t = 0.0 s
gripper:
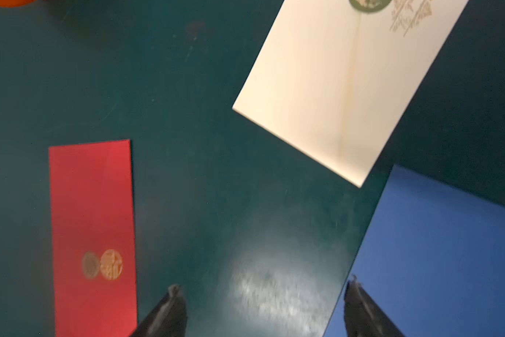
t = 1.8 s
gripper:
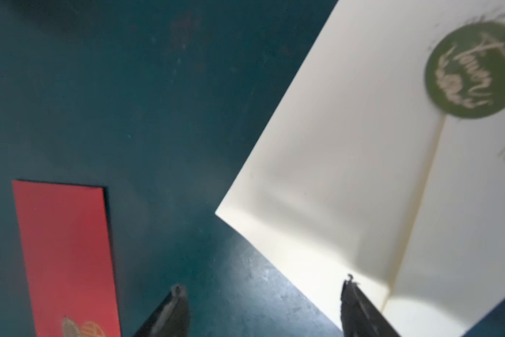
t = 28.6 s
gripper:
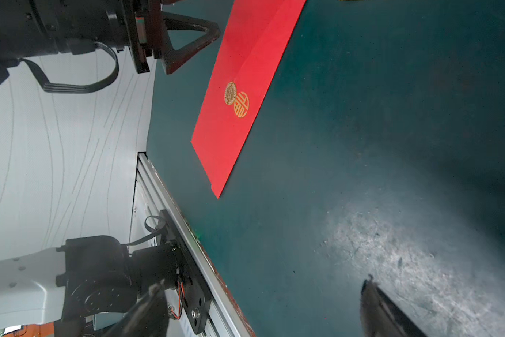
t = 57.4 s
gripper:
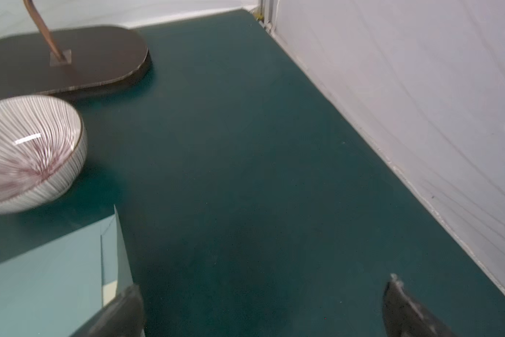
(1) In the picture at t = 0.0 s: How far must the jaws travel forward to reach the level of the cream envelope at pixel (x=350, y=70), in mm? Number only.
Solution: 115
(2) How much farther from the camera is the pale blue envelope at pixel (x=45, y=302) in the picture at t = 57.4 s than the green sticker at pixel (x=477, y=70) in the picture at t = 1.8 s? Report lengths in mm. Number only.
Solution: 115
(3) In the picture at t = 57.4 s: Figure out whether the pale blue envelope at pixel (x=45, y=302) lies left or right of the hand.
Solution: left
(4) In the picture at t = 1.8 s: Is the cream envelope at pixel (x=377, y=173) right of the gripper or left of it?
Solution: right
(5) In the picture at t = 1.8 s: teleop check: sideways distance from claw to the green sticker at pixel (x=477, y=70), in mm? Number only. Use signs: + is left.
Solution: -73
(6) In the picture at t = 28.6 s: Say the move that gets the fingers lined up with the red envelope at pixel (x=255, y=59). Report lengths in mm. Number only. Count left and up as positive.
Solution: (6, 62)
